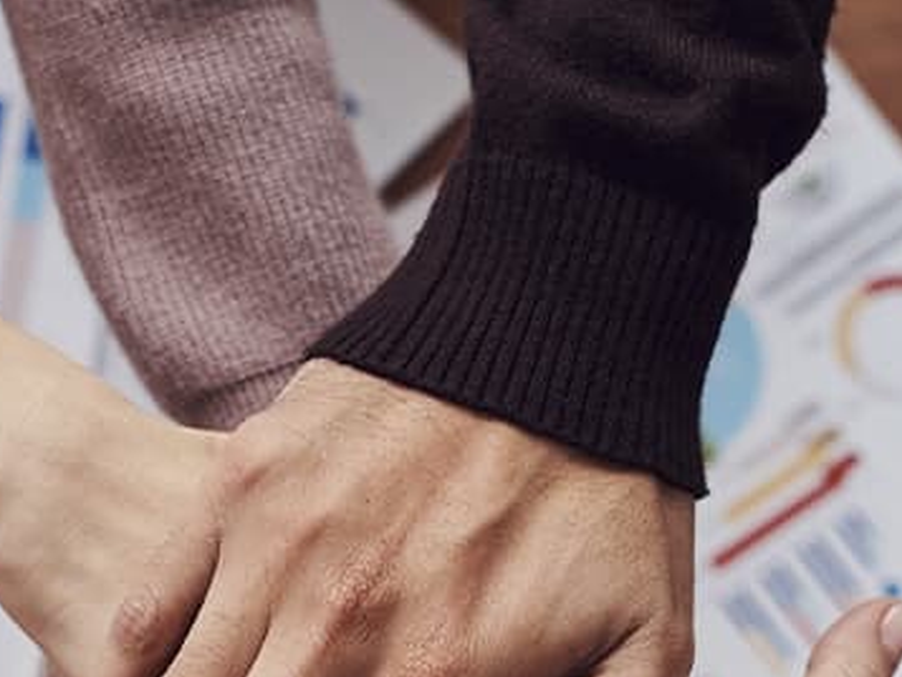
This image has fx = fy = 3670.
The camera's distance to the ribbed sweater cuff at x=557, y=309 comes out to 32 inches.
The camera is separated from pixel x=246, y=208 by 33 inches.
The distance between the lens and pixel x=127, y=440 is 32 inches.
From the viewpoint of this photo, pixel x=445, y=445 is 32 inches away.
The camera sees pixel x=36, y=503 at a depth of 32 inches.
